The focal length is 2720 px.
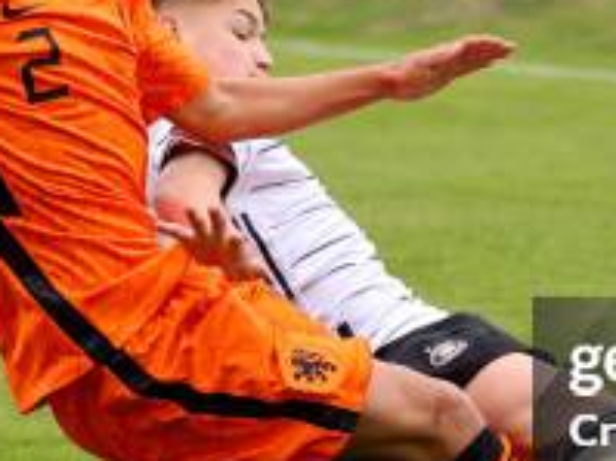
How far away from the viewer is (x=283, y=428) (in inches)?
196

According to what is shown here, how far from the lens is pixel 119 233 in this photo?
4996 mm

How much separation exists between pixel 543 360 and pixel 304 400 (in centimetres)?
65

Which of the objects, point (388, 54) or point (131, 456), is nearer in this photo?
point (131, 456)

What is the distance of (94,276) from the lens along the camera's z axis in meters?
4.95

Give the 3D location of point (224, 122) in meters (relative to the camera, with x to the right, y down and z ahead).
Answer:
(-0.17, -0.22, 5.40)

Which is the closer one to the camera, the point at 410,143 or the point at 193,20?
the point at 193,20

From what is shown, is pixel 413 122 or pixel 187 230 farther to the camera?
pixel 413 122

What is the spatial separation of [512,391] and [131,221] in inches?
35.5

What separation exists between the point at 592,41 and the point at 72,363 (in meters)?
16.9

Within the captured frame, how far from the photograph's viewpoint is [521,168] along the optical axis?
14112mm

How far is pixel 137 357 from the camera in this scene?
16.2 ft

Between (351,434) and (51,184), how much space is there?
719mm

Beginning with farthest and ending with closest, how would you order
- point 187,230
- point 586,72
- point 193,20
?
point 586,72 > point 193,20 > point 187,230

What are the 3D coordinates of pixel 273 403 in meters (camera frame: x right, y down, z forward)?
(-0.06, 0.32, 4.97)

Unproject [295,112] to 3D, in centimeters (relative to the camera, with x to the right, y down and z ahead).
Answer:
(-2, -23, 538)

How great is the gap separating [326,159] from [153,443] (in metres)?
9.64

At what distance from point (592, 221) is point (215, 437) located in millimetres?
7019

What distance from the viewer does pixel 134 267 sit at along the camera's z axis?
16.3ft

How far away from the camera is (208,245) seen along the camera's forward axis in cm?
471

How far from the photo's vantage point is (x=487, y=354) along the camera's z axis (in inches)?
216

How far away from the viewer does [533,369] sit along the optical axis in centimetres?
541

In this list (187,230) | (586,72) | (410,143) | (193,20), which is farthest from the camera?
(586,72)
